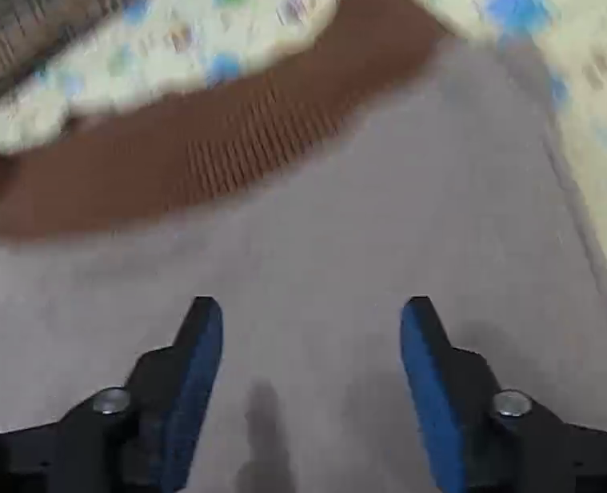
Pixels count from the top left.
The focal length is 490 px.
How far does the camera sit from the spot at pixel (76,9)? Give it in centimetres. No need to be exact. 40 centimetres
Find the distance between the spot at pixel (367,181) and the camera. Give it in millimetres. 190 millimetres
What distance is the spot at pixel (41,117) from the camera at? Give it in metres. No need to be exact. 0.39 metres
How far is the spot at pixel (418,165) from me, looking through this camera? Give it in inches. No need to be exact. 7 inches
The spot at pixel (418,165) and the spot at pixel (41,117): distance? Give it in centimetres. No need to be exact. 37 centimetres
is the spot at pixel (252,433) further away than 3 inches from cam yes
